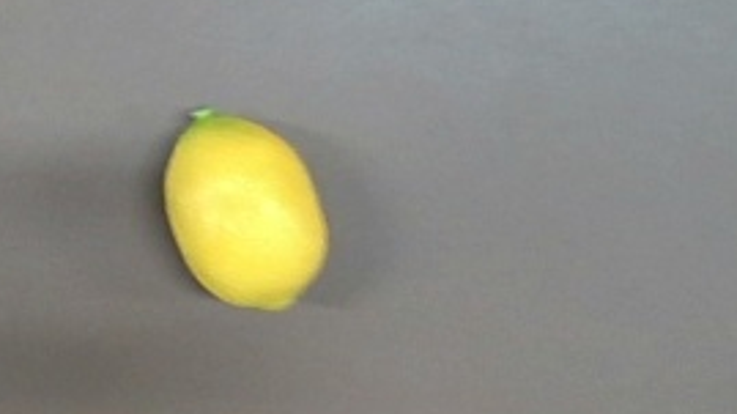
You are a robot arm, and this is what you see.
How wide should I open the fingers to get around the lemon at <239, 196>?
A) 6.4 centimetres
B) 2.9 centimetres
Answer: A) 6.4 centimetres
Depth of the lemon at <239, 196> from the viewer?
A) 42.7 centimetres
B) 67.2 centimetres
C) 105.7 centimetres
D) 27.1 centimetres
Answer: A) 42.7 centimetres
